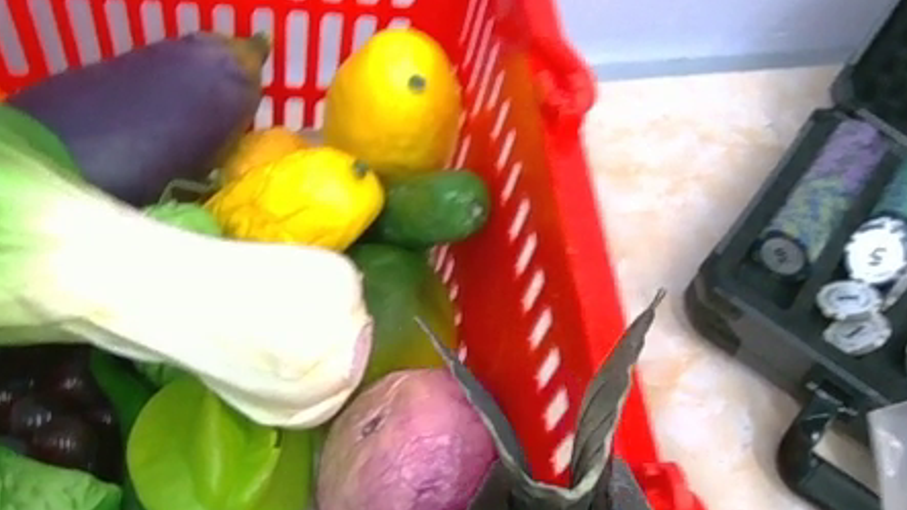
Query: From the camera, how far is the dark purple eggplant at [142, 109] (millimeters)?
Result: 350 mm
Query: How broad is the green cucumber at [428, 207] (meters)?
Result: 0.029 m
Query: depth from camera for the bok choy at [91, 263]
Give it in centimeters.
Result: 27.0 cm
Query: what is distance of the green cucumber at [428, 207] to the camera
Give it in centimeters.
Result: 35.3 cm
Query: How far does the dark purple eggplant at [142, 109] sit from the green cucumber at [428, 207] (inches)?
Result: 4.7 in
